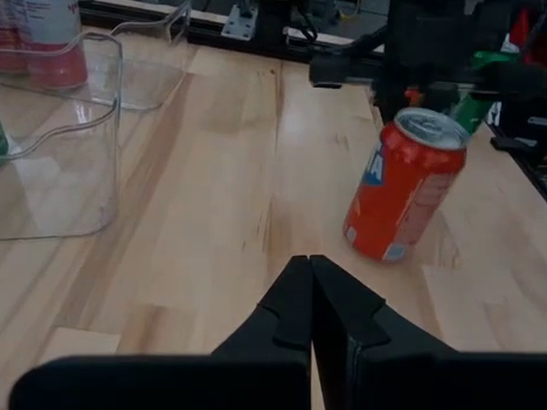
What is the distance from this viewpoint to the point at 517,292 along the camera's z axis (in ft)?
1.110

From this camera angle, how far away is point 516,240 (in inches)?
15.53

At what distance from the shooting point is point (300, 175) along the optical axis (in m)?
0.415

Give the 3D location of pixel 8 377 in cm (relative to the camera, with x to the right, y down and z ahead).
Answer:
(-15.6, 10.2, 21.7)

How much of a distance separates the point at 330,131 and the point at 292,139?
0.202 ft

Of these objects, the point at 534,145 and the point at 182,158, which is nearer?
the point at 182,158

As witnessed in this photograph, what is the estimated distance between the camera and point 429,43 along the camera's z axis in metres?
0.278

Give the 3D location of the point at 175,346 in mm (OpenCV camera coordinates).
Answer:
(-65, 94, 249)

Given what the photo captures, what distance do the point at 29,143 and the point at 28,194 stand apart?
0.273 feet

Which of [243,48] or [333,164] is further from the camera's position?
[243,48]

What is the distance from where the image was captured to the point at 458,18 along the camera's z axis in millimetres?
262

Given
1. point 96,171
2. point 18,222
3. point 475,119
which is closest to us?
point 18,222

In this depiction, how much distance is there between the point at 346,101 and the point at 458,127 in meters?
0.313

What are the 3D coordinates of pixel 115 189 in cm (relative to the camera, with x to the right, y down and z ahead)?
(-14.8, -1.4, 35.1)

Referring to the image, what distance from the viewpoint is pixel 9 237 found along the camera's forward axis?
290 mm

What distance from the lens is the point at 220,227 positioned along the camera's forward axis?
1.106ft

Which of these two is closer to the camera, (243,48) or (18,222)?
(18,222)

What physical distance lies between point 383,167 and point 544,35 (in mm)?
1595

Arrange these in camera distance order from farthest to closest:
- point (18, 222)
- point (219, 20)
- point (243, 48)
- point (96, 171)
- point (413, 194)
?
point (219, 20), point (243, 48), point (96, 171), point (18, 222), point (413, 194)

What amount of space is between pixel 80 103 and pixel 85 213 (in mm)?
194

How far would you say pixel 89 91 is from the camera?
47.3 cm

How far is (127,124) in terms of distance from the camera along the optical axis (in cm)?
43.5

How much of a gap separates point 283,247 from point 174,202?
4.30 inches
